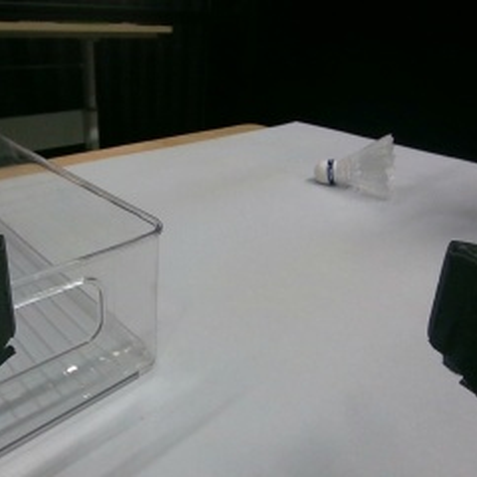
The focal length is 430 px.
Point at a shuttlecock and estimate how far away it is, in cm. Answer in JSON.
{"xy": [360, 171], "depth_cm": 45.3}
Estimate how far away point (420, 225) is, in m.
0.384
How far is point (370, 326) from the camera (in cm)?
25.4
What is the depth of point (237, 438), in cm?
18.3
